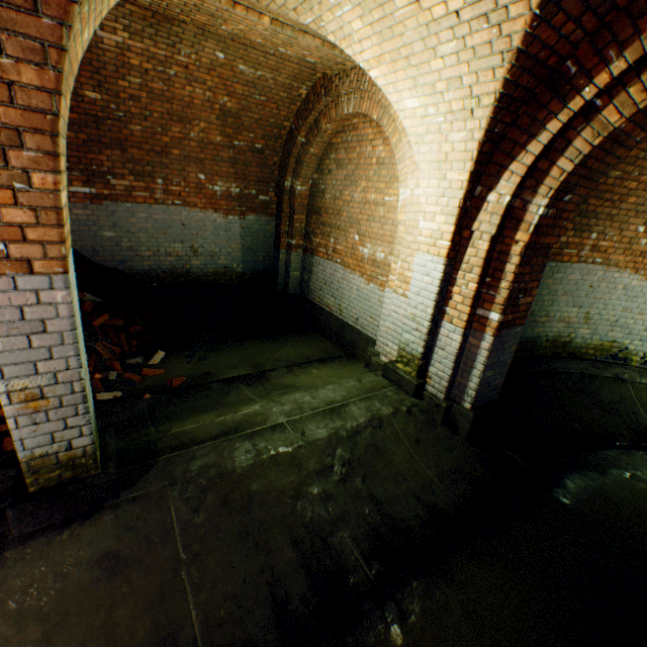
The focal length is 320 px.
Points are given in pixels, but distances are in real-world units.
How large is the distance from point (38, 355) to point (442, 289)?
3863mm

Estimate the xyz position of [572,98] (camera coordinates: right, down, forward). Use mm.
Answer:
(2123, -1916, 2756)

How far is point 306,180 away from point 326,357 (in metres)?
3.83

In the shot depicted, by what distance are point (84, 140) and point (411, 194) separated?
5383 mm

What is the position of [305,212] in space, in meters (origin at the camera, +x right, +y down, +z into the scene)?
(-0.40, -2.52, 7.36)

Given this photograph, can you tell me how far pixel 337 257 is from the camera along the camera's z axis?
6566mm

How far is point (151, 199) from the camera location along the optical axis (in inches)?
245

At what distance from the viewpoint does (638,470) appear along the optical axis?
4277 millimetres

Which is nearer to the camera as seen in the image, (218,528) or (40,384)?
(40,384)

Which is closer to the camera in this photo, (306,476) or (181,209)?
(306,476)

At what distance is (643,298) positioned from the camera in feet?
17.6

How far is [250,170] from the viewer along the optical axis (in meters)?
6.92

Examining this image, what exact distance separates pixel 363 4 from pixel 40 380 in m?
4.08

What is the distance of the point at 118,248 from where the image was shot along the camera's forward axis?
6.26m

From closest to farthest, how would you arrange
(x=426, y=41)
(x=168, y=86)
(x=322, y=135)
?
(x=426, y=41), (x=168, y=86), (x=322, y=135)

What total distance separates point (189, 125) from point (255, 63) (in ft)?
5.30

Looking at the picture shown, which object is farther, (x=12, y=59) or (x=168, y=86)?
(x=168, y=86)

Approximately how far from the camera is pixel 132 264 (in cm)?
649

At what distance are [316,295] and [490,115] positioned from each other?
4.90 metres

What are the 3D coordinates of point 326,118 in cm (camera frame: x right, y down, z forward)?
(5, -371, 586)

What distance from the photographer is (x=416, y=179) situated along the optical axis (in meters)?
4.18

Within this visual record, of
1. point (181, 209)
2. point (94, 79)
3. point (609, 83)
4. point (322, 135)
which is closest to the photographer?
point (609, 83)

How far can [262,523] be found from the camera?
9.06ft
